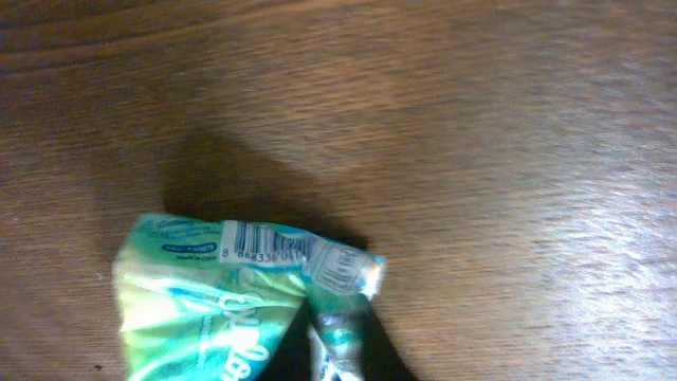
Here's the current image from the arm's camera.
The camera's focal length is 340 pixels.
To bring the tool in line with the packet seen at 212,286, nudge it left.
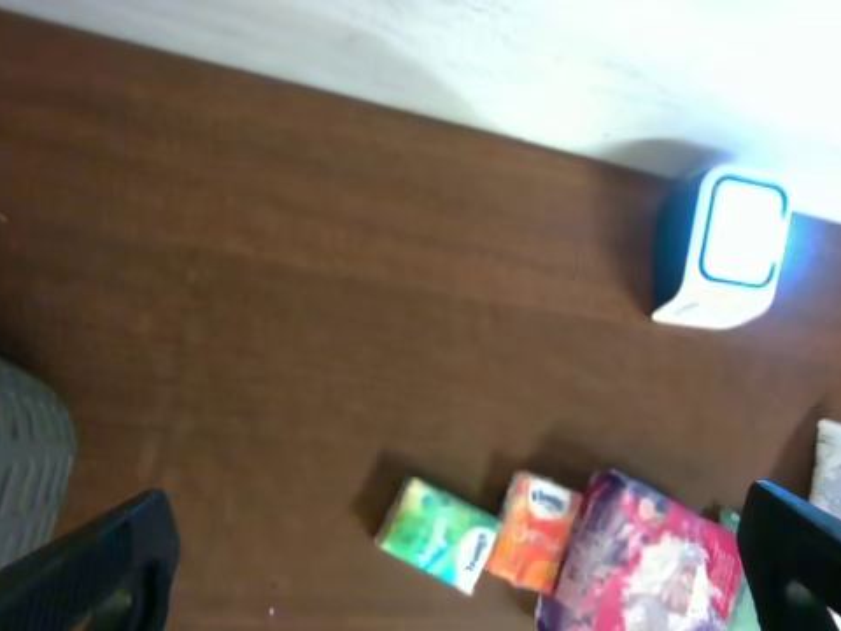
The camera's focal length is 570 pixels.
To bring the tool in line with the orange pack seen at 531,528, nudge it right.
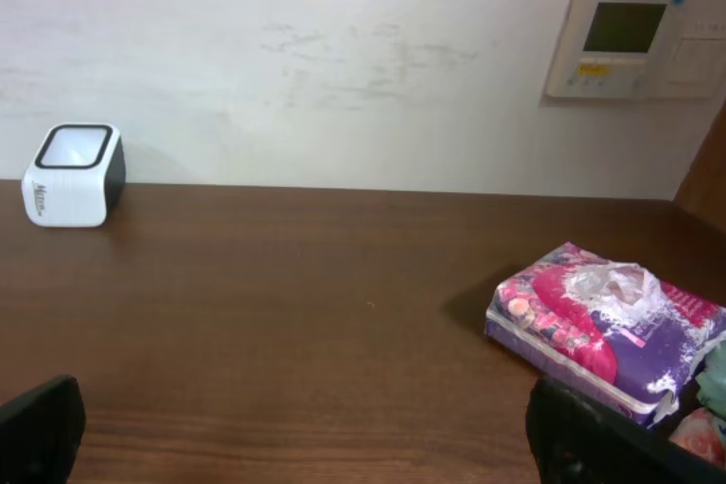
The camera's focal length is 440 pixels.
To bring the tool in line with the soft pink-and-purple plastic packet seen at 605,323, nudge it right.
